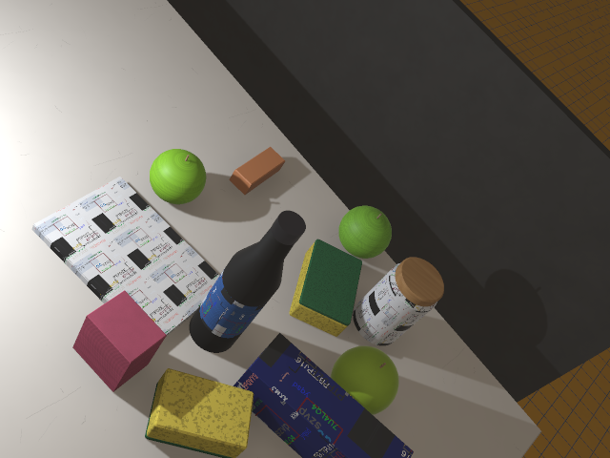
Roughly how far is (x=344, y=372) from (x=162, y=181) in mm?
328

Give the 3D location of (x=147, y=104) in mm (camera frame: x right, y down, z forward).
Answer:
(-230, -181, 1014)

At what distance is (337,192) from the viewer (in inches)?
57.51

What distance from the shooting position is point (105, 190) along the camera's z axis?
2.891 feet

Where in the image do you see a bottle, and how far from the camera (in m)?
[245,286], 0.725 m

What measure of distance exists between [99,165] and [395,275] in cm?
40.9

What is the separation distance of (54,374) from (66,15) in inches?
22.62

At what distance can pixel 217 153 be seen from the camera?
102.1 cm

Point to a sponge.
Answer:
(200, 415)

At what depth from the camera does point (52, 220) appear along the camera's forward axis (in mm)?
823

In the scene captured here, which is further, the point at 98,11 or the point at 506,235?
the point at 506,235

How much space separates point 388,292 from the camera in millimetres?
879

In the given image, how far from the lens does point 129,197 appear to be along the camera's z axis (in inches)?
35.10

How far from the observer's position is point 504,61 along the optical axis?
111.8cm

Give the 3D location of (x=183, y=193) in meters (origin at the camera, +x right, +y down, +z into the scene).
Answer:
(-0.155, -0.046, 0.890)

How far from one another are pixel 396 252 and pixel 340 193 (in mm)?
169

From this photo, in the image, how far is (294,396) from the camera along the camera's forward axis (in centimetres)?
76.8

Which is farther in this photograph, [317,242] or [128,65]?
[128,65]

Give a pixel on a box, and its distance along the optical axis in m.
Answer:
(118,340), 0.703 m

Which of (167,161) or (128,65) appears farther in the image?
(128,65)
